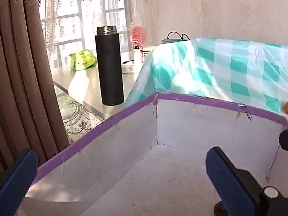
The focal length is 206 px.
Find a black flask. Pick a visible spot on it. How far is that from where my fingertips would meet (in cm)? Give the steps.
Where the fingertips would meet: at (122, 145), depth ≈ 13.1 cm
Black flask: at (108, 67), depth ≈ 54.7 cm
Forward = object depth - fingertip depth = 54.7 - 13.1 = 41.6 cm
Right of the fingertips ≈ -3.7 cm
Down from the fingertips ≈ -10.1 cm
Straight-line distance = sqrt(forward^2 + right^2 + down^2) = sqrt(41.6^2 + (-3.7)^2 + (-10.1)^2) = 43.0 cm
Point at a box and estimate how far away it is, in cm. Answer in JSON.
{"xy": [190, 127], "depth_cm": 36.5}
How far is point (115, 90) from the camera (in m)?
0.57
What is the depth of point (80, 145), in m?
0.27
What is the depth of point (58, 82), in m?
0.85
